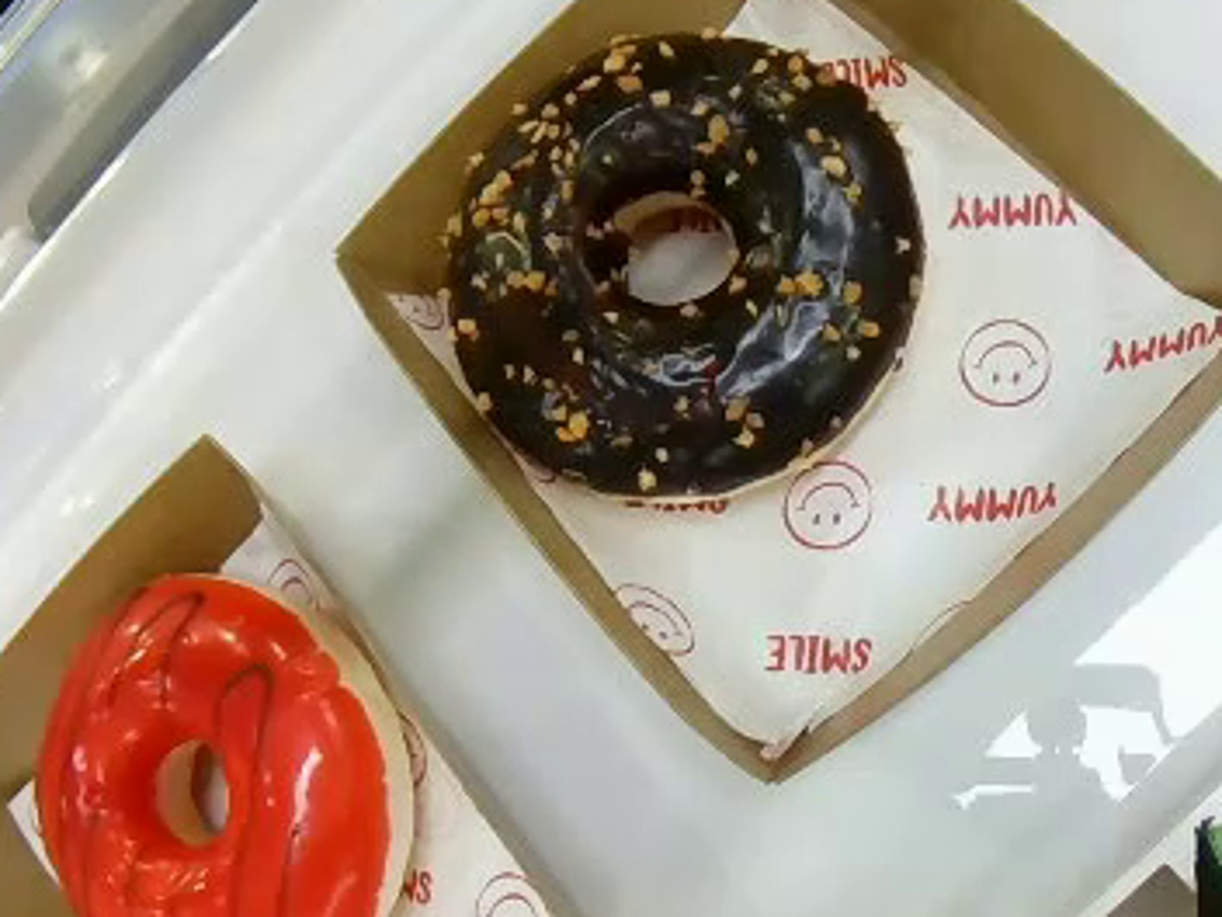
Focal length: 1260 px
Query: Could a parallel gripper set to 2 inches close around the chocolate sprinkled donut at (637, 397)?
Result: No
